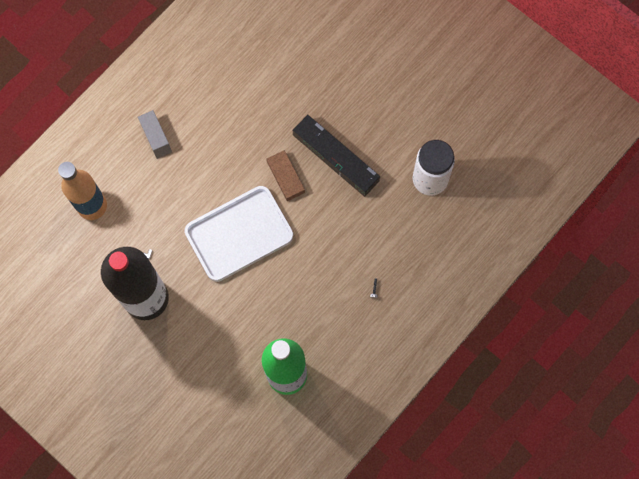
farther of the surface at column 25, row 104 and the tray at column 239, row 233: the surface at column 25, row 104
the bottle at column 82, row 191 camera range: 2.20 meters
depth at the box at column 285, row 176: 2.35 meters
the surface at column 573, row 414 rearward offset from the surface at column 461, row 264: 0.73 meters
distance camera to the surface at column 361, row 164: 2.34 meters
